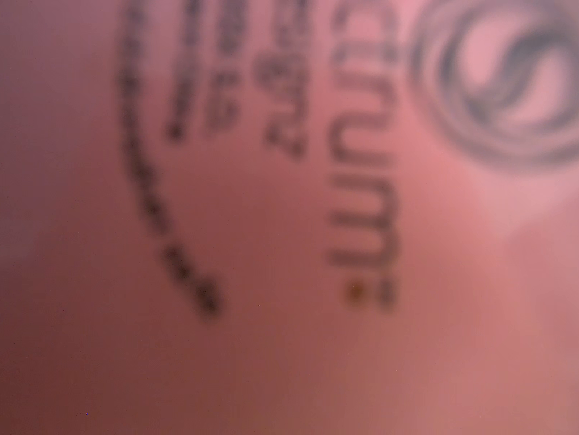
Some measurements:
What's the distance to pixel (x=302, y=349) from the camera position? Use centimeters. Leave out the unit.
5.3
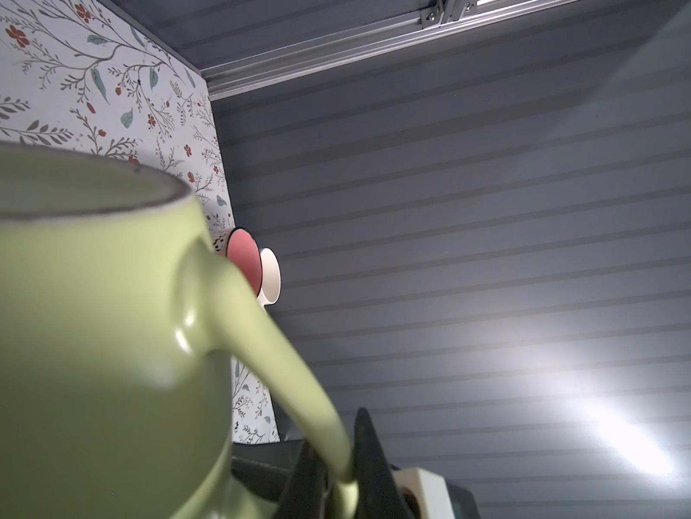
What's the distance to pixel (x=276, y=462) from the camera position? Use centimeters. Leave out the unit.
14.9
